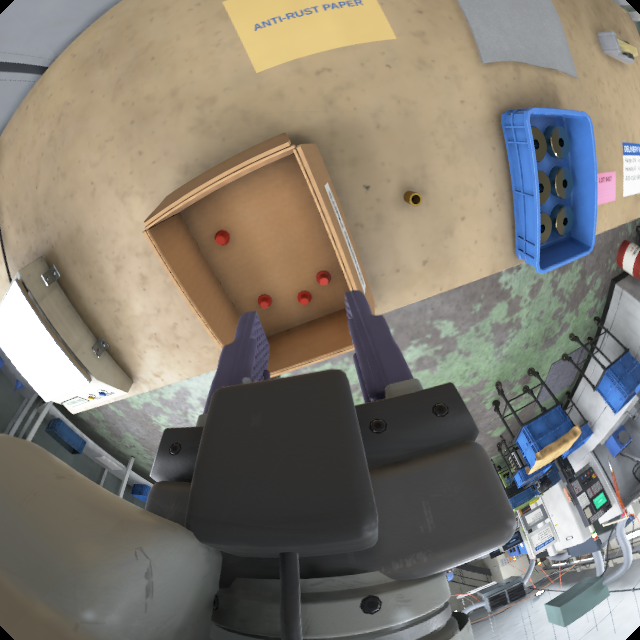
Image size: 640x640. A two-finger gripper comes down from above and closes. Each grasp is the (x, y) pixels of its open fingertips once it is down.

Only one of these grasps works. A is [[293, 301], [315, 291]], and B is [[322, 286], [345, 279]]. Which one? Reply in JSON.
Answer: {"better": "A", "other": "misses"}

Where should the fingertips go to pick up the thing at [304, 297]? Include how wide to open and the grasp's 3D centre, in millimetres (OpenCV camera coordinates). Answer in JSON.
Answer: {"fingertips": [[292, 302], [317, 291]], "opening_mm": 43, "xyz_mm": [-24, -36, 416]}

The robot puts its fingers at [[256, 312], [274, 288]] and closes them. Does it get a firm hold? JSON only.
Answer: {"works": false, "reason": "blocked"}

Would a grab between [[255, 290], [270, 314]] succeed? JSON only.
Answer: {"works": true}

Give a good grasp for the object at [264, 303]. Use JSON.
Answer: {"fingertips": [[253, 291], [277, 311]]}

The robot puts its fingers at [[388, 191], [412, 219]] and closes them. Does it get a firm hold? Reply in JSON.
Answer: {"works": false, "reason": "slips"}

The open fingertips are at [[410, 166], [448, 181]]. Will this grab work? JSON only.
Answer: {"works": false, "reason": "misses"}

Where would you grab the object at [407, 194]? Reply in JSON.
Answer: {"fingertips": [[406, 210], [414, 185]]}

